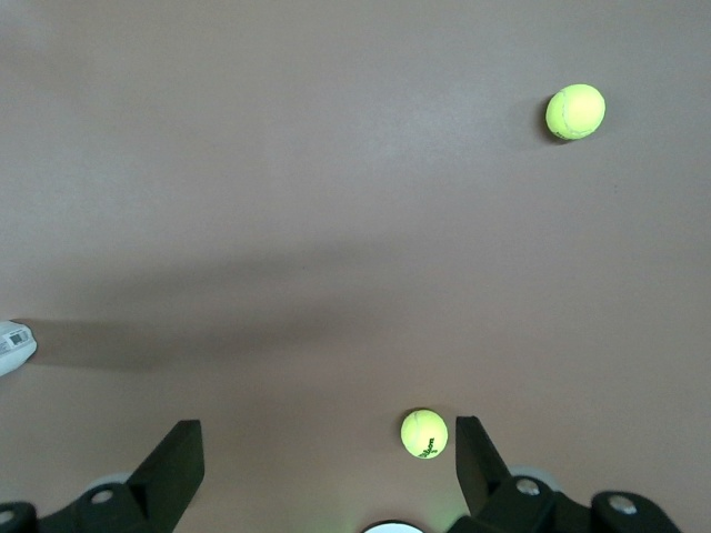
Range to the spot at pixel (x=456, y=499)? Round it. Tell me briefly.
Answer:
Along the camera's viewing axis, the spot at pixel (x=456, y=499) is 69 centimetres out.
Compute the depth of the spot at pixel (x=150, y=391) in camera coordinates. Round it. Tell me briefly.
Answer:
The spot at pixel (x=150, y=391) lies at roughly 67 centimetres from the camera.
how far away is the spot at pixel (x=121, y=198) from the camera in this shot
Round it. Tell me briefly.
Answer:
In camera coordinates, the spot at pixel (x=121, y=198) has a depth of 61 centimetres.
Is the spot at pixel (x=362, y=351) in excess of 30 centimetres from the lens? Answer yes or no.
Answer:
Yes.
